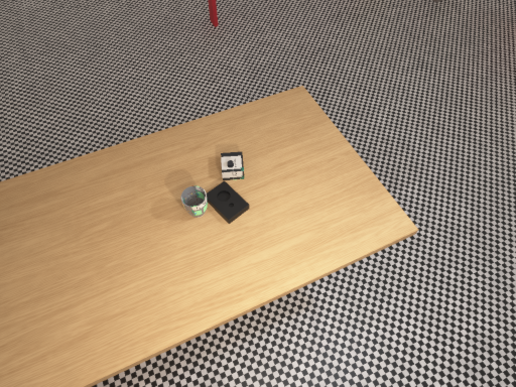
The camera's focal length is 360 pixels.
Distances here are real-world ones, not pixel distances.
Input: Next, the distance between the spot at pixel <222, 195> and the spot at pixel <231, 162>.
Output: approx. 9.3 centimetres
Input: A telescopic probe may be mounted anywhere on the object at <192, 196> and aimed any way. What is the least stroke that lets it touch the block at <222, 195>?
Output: approx. 1.0 centimetres
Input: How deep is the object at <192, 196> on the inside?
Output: approx. 7.1 centimetres
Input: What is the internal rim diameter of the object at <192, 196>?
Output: approx. 5.9 centimetres
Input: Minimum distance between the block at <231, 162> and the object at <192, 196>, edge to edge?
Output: approx. 8.8 centimetres
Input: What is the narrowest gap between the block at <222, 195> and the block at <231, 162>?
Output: approx. 1.5 centimetres
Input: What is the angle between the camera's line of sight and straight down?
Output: approx. 34 deg
